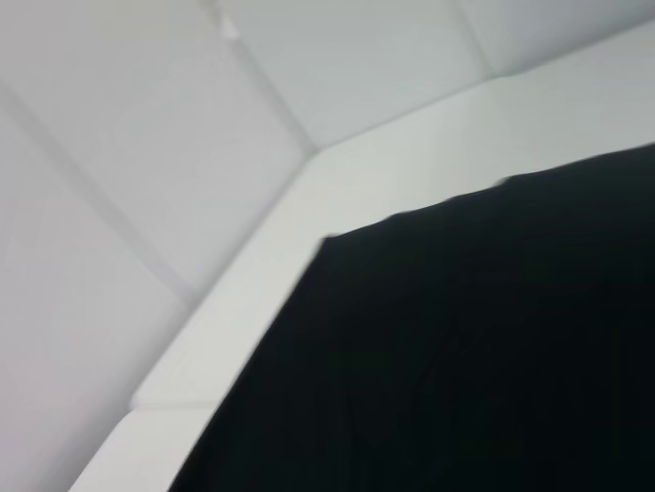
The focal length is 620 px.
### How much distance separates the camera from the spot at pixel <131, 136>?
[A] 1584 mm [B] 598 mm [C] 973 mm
C

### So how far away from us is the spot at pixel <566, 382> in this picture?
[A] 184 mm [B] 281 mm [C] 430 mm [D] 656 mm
C

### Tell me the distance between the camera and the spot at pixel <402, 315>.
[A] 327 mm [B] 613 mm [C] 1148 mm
B

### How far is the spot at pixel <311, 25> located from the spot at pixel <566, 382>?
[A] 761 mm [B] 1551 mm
A

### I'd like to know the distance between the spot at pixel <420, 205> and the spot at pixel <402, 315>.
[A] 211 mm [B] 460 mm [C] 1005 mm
A

